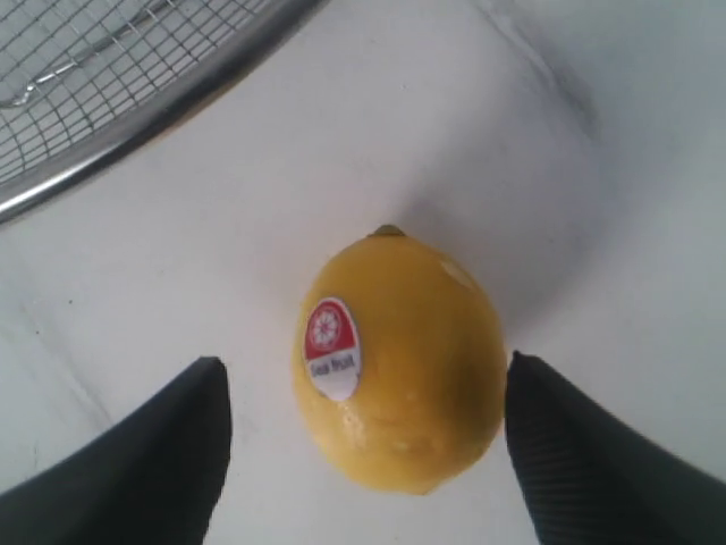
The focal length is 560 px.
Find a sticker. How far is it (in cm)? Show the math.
Pixel: (331, 351)
Edges: (325, 299), (336, 399)
Apparent size = sqrt((336 - 325)**2 + (399 - 299)**2) = 101 px
Actual size ~ 2.3 cm
Depth = focal length * actual size / apparent size = 560 * 2.3 / 101 = 12.8 cm
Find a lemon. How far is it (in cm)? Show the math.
Pixel: (399, 360)
Edges: (332, 259), (463, 469)
Apparent size = sqrt((463 - 332)**2 + (469 - 259)**2) = 248 px
Actual size ~ 5.9 cm
Depth = focal length * actual size / apparent size = 560 * 5.9 / 248 = 13.3 cm
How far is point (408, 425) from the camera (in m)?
0.123
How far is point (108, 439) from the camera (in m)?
0.083
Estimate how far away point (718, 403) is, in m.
0.184
